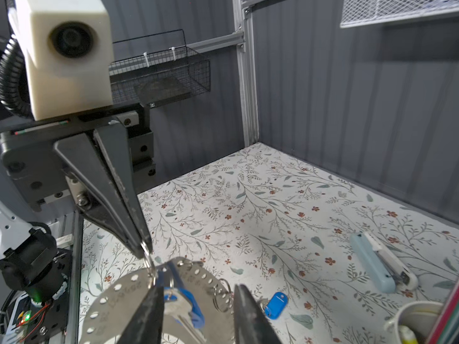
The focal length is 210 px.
Which vertical rule-of-thirds line is the pale blue stapler nearer to: left or right? Format: JSON
=> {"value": "right"}
From the camera's view, the blue tag seen at (197, 316) is on which side of the pale blue stapler: right or left? Format: JSON
=> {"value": "left"}
